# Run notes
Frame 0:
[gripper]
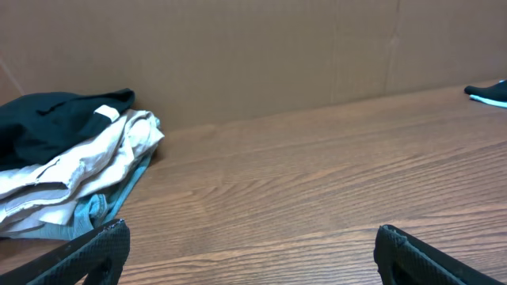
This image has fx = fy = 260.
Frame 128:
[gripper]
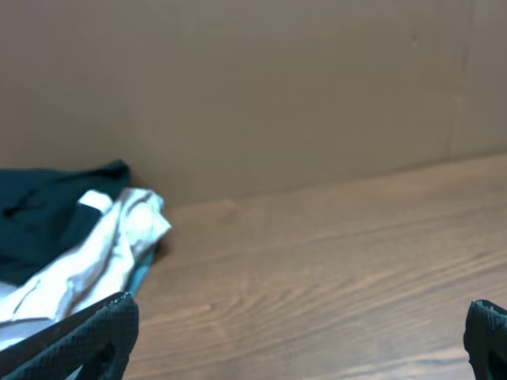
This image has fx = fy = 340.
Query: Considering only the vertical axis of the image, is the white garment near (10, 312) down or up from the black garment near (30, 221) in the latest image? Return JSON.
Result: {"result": "down"}
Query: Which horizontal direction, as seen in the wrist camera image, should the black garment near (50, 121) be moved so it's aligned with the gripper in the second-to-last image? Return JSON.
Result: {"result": "right"}
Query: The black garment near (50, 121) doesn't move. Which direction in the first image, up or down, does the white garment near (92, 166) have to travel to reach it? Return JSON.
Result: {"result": "up"}
